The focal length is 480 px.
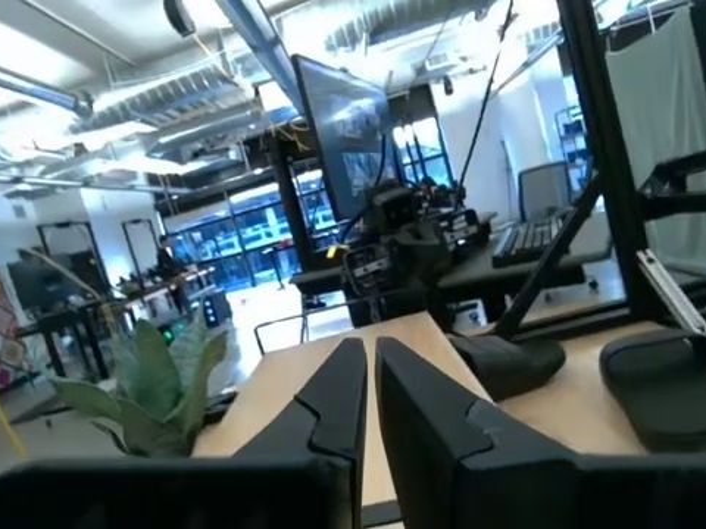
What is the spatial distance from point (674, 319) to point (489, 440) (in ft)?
2.523

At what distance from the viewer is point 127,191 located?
4.922 metres

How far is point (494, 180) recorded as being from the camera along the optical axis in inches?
192.70

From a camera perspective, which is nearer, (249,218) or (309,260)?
(309,260)

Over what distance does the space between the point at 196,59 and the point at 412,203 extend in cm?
414.1

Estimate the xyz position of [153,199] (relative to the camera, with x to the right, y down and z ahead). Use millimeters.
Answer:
(-2129, -698, 4946)

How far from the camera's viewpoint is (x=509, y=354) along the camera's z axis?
624 mm

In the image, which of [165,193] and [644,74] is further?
[165,193]

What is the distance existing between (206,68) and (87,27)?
99.0cm

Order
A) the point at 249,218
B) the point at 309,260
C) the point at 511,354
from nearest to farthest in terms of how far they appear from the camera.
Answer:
the point at 511,354 → the point at 309,260 → the point at 249,218

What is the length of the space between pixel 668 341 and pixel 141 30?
13.905 feet

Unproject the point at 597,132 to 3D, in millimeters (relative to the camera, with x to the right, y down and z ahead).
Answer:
(353, -190, 713)

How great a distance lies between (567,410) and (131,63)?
14.982ft

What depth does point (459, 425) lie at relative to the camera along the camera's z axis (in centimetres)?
6.6

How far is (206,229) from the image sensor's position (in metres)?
4.818

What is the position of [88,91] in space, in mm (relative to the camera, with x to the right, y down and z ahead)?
(-2313, -1515, 4010)

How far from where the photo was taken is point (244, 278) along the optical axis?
4.798m

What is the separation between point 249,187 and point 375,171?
383.0cm

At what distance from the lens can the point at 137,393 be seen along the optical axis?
428 millimetres

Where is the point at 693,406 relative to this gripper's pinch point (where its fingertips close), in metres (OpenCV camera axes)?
(0.302, 0.107, 0.335)

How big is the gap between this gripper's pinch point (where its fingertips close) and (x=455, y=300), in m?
1.005

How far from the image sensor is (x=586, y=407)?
546mm

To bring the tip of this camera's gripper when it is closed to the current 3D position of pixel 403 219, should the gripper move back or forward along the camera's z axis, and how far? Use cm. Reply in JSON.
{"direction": "forward", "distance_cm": 54.2}

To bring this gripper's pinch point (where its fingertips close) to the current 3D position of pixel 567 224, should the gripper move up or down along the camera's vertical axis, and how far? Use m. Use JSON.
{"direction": "up", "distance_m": 0.082}

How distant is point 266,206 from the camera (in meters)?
4.902

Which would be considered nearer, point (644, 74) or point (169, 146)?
point (644, 74)

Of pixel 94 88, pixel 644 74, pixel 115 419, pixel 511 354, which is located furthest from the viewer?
pixel 94 88
